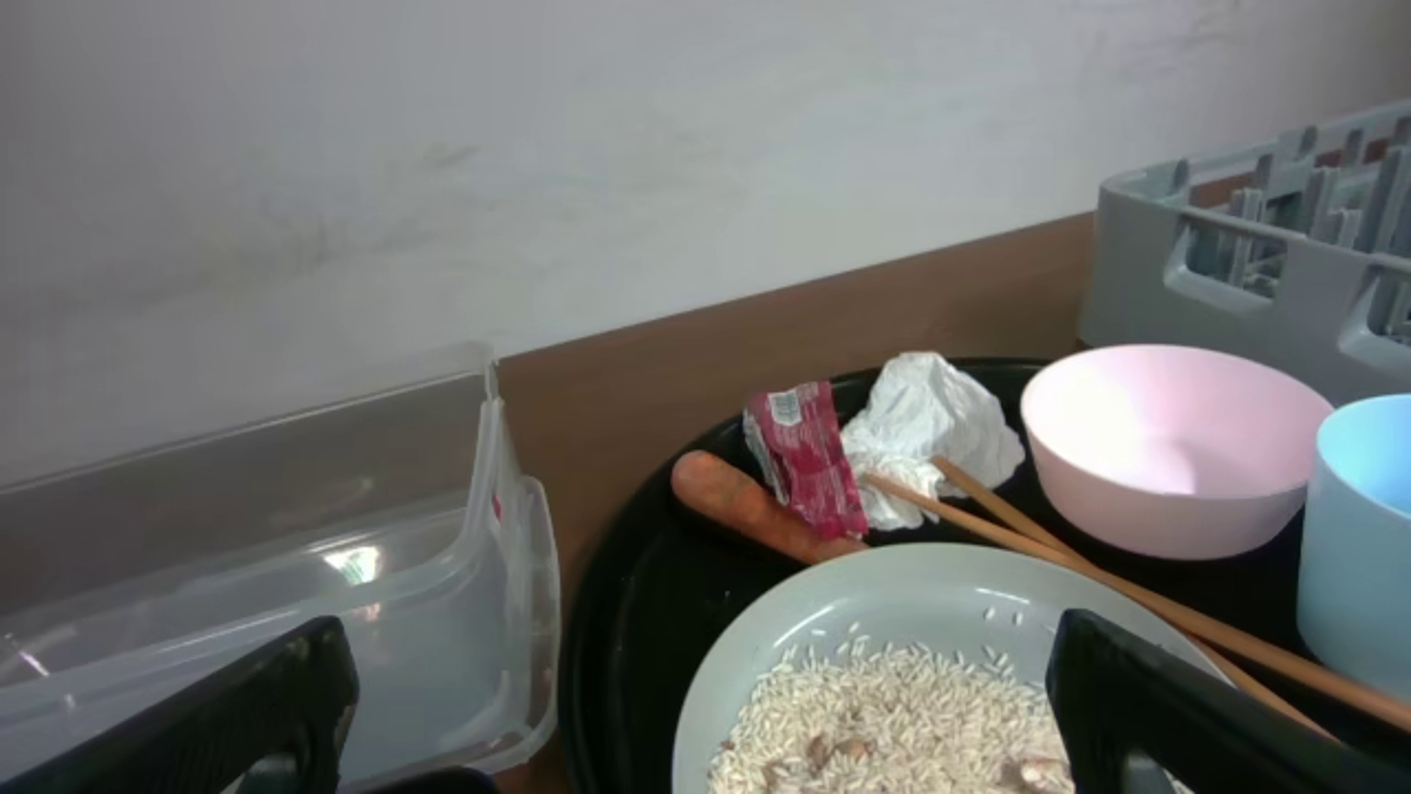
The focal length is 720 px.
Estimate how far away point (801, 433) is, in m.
0.384
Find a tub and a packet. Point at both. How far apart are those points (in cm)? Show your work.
Tub: pixel (267, 576), depth ≈ 40.4 cm
Packet: pixel (799, 451), depth ≈ 37.0 cm
Difference across the image ≈ 30.7 cm
Depth difference = 40.4 - 37.0 = 3.4 cm
Straight-line distance = √(difference across the image² + depth difference²) = √(30.7² + 3.4²) = 30.9 cm
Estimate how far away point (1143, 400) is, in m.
0.365
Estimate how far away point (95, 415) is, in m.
0.563
